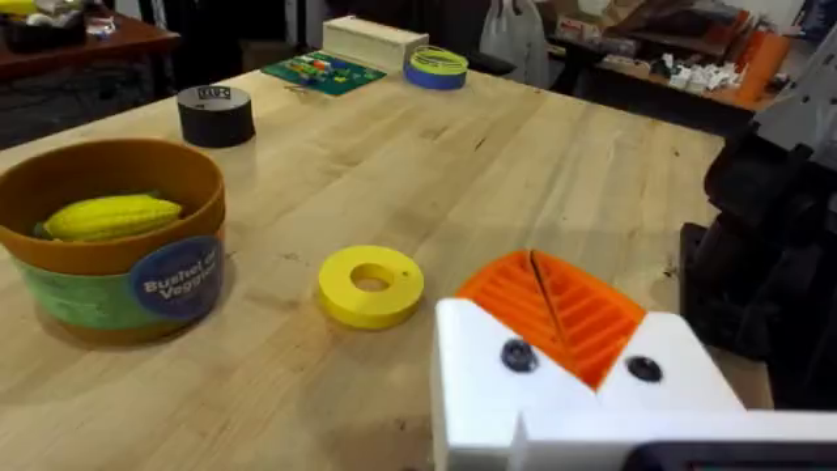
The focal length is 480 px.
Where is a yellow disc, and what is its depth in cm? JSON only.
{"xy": [370, 283], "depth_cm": 41.6}
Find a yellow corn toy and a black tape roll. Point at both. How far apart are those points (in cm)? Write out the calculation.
Yellow corn toy: at (113, 215), depth ≈ 33.7 cm
Black tape roll: at (215, 117), depth ≈ 56.2 cm
Offset across the image ≈ 12.9 cm
Depth offset = 56.2 - 33.7 = 22.5 cm
Distance = √(offset across the image² + depth offset²) = √(12.9² + 22.5²) = 25.9 cm
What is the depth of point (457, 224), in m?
0.513
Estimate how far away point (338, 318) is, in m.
0.377
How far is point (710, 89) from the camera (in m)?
1.550
